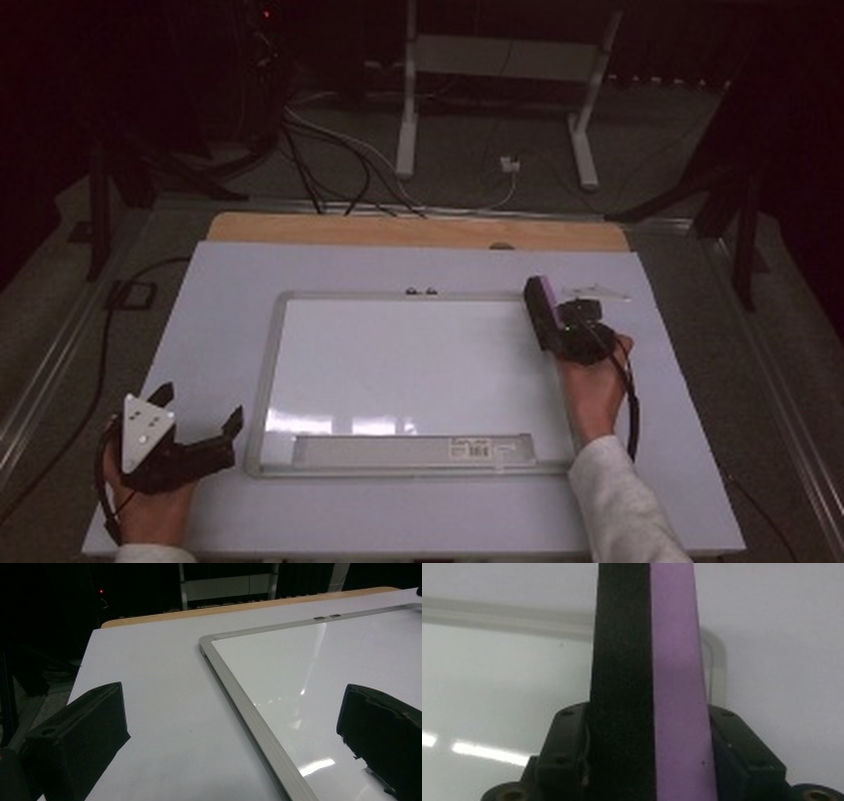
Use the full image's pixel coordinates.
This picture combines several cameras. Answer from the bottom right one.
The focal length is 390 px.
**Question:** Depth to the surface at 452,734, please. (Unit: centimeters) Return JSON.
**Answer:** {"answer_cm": 16.3}

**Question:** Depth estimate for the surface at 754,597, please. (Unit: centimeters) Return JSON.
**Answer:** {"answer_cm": 23.2}

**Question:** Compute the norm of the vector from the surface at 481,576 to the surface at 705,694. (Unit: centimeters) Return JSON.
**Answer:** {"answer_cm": 19.0}

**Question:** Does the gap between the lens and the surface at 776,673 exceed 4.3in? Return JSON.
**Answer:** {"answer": true}

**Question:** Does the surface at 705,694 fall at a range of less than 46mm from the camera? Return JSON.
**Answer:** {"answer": false}

